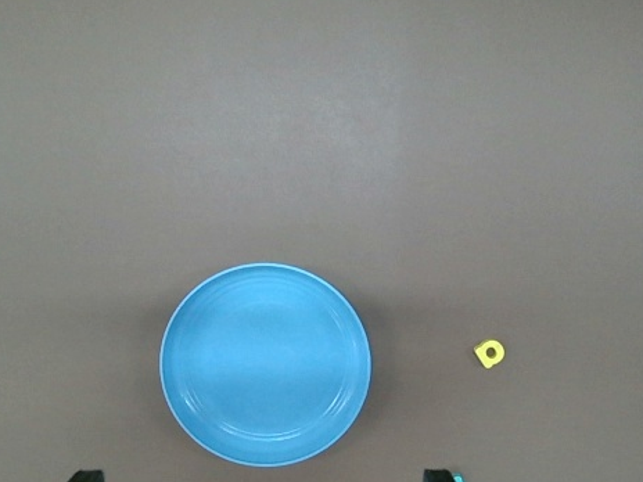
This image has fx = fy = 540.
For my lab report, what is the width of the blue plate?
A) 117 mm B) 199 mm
B
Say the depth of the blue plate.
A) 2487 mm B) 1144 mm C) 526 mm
C
